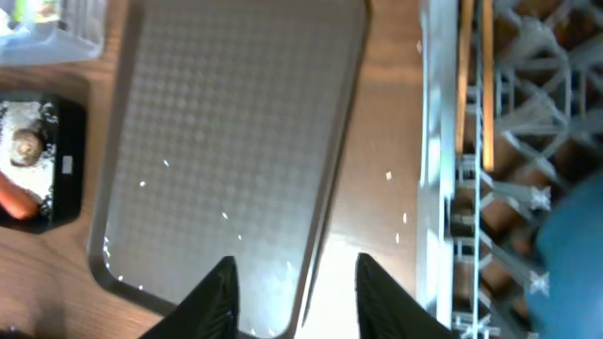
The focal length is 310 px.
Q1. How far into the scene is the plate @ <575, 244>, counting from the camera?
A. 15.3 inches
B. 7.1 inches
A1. B

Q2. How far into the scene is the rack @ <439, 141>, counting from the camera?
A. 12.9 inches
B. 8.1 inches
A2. B

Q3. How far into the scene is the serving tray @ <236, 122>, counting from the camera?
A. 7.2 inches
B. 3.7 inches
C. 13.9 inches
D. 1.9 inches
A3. C

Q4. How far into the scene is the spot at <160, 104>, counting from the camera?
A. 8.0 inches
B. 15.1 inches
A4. B

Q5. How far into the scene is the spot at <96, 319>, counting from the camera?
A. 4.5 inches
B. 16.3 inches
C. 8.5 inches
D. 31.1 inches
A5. B

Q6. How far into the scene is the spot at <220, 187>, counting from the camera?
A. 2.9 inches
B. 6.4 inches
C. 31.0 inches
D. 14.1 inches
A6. D

